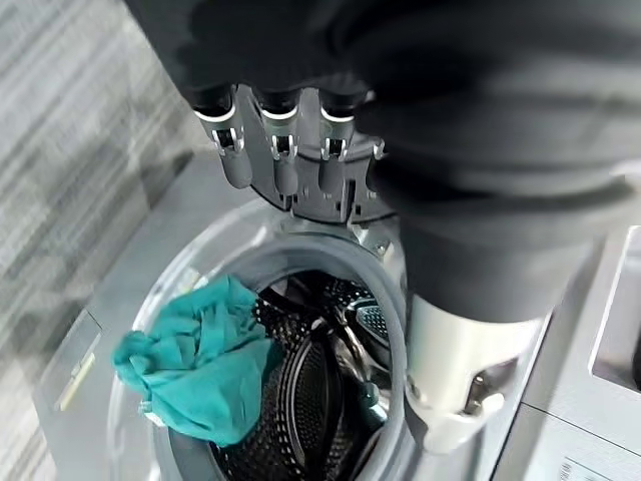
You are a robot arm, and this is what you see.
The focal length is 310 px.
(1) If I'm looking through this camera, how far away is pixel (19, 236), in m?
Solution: 0.492
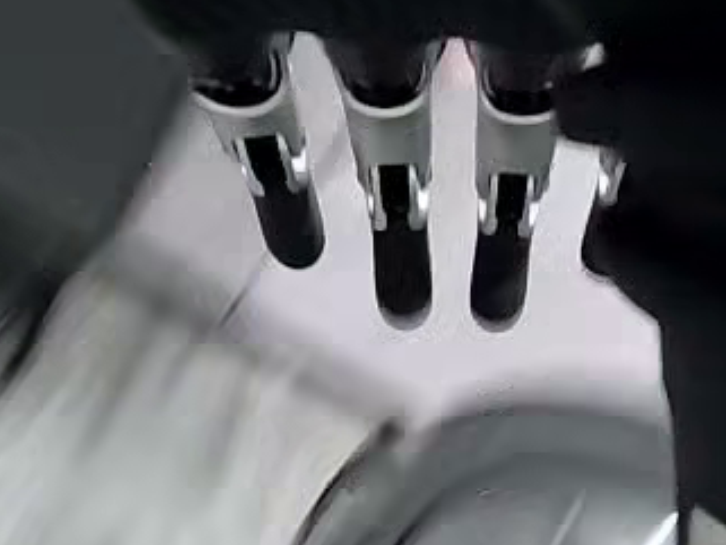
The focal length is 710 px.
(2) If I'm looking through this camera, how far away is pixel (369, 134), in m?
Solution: 0.159
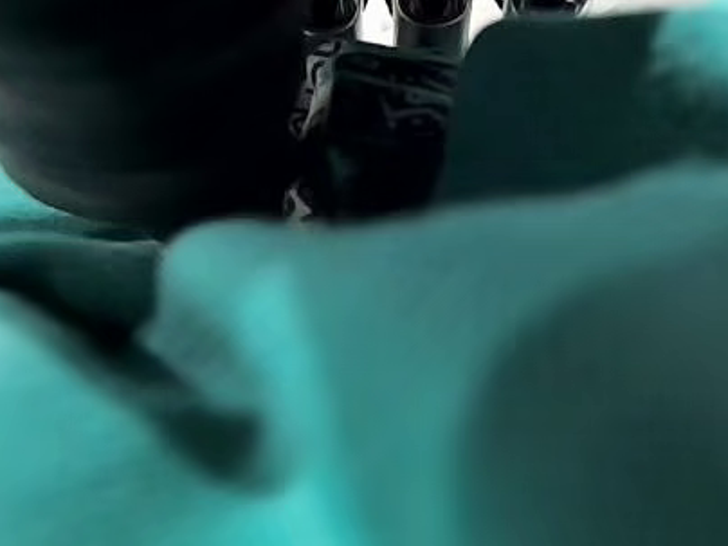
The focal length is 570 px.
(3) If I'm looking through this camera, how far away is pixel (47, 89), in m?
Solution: 0.067
